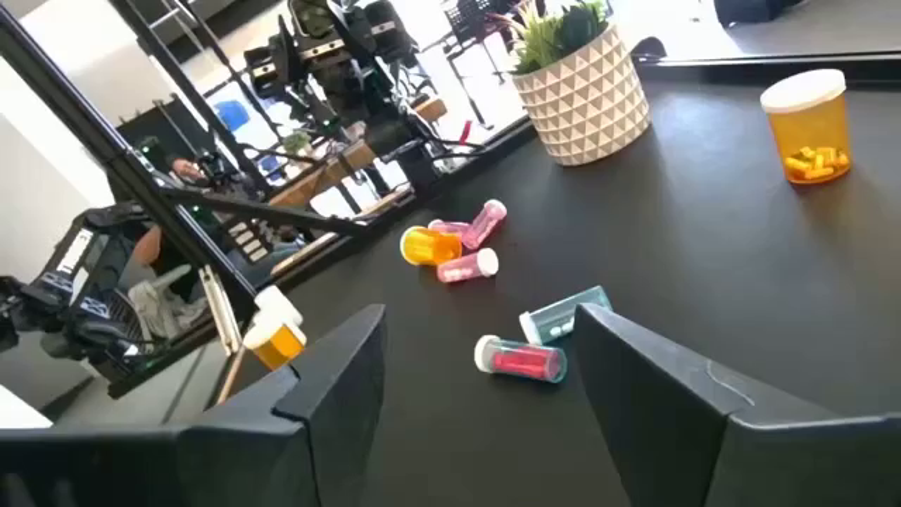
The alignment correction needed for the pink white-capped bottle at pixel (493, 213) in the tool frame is 1.6 inches right and 3.5 inches down.
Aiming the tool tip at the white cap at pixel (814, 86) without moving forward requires 9.2 inches right and 2.1 inches up.
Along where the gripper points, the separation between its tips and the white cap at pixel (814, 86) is 9.0 inches.
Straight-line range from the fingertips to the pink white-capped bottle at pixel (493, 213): 17.3 inches.
